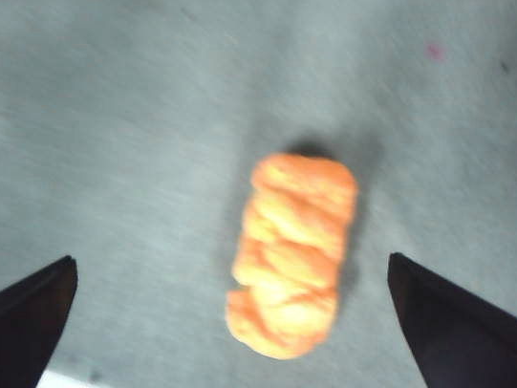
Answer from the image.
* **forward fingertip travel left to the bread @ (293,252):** 0.086 m
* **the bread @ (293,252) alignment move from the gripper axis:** right by 0.031 m, down by 0.050 m
